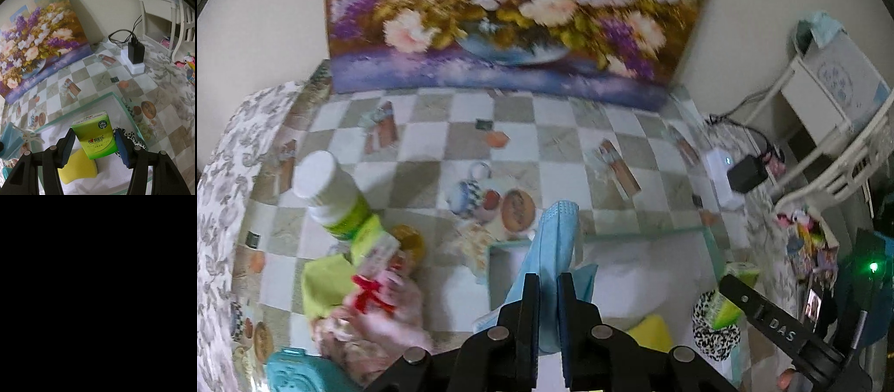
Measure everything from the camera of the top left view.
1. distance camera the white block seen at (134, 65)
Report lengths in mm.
263
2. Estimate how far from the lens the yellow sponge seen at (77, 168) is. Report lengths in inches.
6
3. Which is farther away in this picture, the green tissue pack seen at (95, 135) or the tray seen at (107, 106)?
tray
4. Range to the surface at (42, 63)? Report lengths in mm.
343
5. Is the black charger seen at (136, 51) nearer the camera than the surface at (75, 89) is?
Yes.
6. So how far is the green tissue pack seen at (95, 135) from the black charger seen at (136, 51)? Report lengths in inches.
9
